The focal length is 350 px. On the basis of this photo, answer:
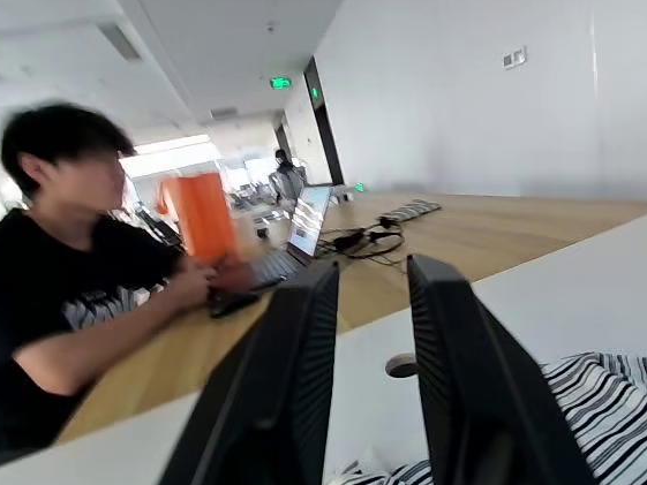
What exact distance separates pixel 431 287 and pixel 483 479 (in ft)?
0.112

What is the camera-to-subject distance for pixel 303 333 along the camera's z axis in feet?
0.212

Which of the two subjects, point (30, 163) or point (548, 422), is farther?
point (30, 163)

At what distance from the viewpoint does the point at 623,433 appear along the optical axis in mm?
220

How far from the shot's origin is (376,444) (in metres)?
0.290

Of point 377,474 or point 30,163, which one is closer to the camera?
point 377,474

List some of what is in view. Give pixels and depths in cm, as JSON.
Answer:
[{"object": "shirt", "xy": [612, 423], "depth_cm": 22.9}]

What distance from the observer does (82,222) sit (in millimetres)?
781

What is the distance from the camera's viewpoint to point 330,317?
0.080 meters

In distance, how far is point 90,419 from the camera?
1.611 feet

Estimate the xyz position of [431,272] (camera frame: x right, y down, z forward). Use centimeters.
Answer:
(2.5, 0.7, 7.8)

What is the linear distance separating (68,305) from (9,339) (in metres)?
0.108

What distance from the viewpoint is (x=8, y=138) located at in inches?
28.55

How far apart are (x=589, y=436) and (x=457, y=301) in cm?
25.6

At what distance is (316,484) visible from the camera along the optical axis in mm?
64

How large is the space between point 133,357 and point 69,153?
1.381ft

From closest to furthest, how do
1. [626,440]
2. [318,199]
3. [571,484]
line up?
1. [571,484]
2. [626,440]
3. [318,199]

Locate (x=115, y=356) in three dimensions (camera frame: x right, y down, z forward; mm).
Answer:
(-372, 206, 652)
